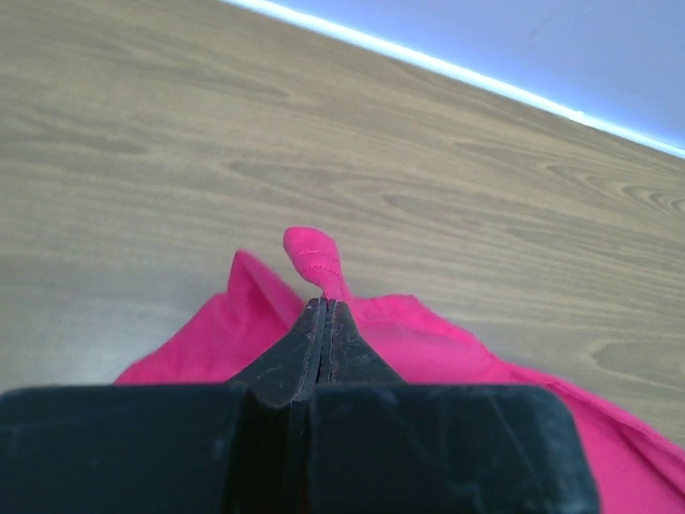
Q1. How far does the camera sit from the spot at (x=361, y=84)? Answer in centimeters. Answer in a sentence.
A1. From the viewpoint of this photo, the spot at (x=361, y=84) is 35.4 cm away.

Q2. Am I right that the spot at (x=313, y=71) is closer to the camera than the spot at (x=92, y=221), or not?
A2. no

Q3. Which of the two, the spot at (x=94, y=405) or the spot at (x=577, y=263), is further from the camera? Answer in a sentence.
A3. In this photo, of the spot at (x=94, y=405) and the spot at (x=577, y=263), the more distant one is the spot at (x=577, y=263).

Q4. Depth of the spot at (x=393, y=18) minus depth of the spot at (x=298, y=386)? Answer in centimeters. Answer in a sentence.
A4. The front-to-back separation from the spot at (x=298, y=386) back to the spot at (x=393, y=18) is 27.9 cm.

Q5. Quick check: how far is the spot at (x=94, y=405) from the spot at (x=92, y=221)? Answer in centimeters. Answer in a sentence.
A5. Going straight from the spot at (x=94, y=405) to the spot at (x=92, y=221) covers 27.0 cm.

